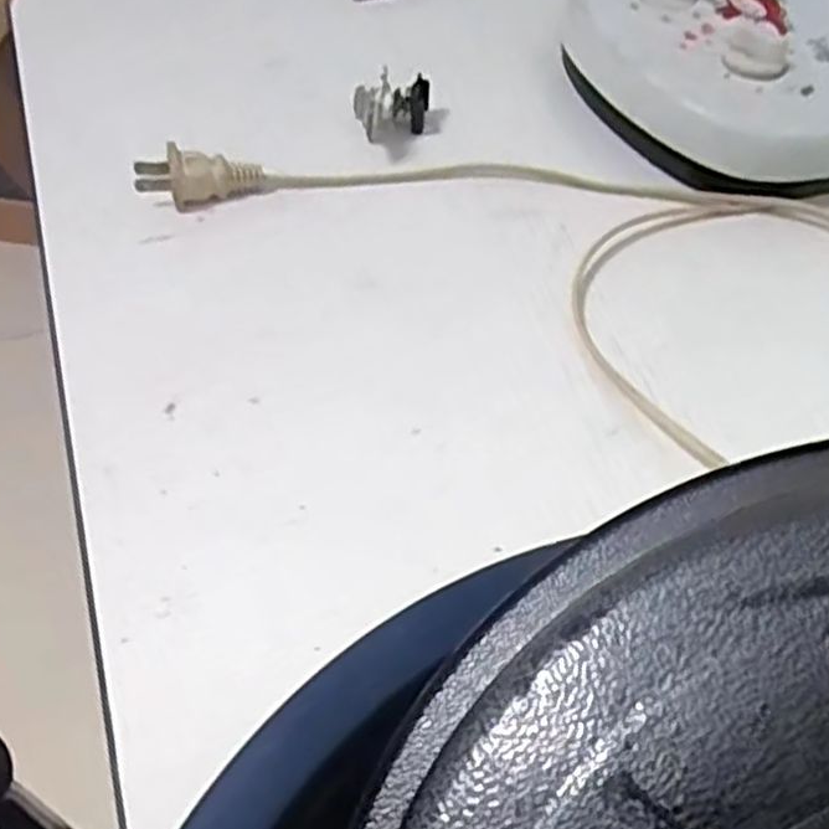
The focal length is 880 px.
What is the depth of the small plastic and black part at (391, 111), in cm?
44.1
